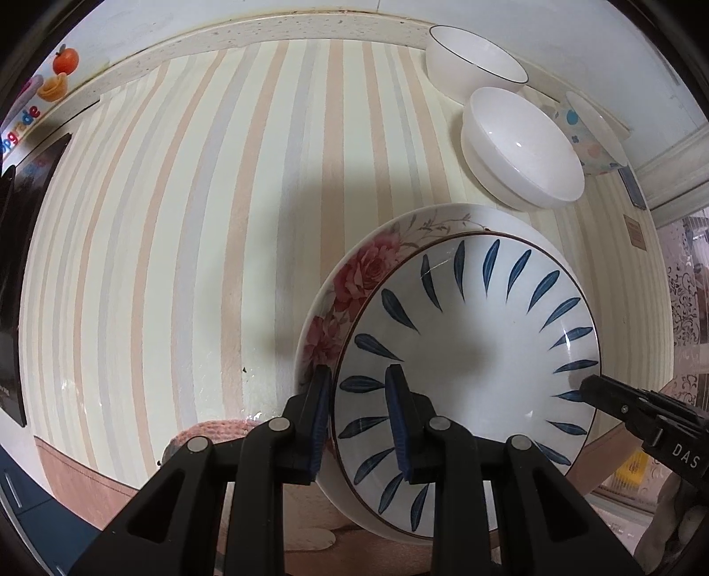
the point at (547,204) camera distance: 0.15 metres
the point at (442,129) camera distance: 0.20 metres
the point at (578,377) depth value: 0.13 metres
the point at (578,377) to the point at (281,139) dist: 0.28 metres
the point at (281,139) compared to the point at (474,268), nearer: the point at (474,268)
